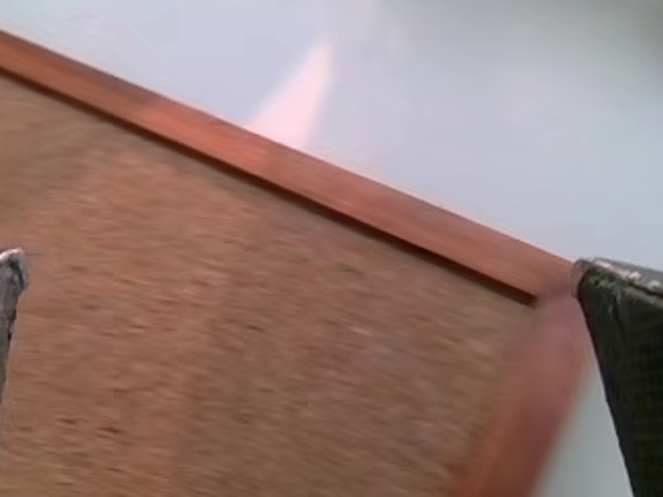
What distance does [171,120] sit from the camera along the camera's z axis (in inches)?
10.98

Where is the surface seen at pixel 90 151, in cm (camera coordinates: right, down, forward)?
(-8.4, -3.4, 27.1)

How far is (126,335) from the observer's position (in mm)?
220

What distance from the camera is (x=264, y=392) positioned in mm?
209

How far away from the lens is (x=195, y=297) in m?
0.230

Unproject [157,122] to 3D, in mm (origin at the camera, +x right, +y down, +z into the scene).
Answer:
(-62, -45, 278)

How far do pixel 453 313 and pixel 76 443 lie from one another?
0.107 metres

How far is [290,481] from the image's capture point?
192 mm

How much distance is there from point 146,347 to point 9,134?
11.1 cm

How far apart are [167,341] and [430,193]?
9.5 cm

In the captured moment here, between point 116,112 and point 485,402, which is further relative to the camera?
point 116,112

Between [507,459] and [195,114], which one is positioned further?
[195,114]

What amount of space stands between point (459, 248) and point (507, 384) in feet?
0.156

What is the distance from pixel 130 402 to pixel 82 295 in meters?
0.042

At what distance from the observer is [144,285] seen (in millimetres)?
232

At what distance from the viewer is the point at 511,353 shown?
0.707 ft

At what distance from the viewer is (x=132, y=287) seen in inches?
9.12

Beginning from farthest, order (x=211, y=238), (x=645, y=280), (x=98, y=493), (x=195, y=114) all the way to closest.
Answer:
(x=195, y=114), (x=211, y=238), (x=98, y=493), (x=645, y=280)

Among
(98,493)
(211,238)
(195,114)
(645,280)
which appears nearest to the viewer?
(645,280)

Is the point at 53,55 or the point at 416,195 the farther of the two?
the point at 53,55

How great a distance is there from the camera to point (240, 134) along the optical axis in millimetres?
274

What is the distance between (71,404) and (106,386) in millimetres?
10

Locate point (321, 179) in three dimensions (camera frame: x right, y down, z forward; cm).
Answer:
(-0.4, -2.2, 26.0)
